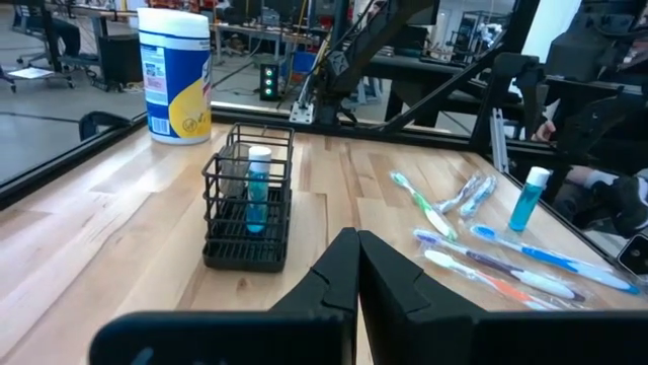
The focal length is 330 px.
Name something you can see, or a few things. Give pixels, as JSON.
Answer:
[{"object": "small black wire-mesh caddy", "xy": [248, 198]}]

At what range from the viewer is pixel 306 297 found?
6.2 cm

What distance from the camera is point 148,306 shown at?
27.4 centimetres

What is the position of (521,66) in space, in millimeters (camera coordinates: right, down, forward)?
(392, -240, 653)

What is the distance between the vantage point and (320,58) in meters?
0.698

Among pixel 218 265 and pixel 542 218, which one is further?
pixel 542 218

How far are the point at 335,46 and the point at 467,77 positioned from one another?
0.306 m

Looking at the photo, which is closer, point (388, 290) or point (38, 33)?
point (388, 290)

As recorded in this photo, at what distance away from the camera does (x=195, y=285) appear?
0.999 ft

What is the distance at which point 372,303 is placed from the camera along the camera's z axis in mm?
82

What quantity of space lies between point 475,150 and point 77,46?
409.7 centimetres

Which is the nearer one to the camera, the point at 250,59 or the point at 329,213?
the point at 329,213

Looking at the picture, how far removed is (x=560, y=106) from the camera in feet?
2.562

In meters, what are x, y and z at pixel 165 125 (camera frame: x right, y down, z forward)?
(-0.276, -0.103, 0.558)

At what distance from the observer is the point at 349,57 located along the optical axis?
679 millimetres

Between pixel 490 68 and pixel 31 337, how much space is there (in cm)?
83.3

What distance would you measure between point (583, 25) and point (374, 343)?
1.551 ft

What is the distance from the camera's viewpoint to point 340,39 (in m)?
0.647
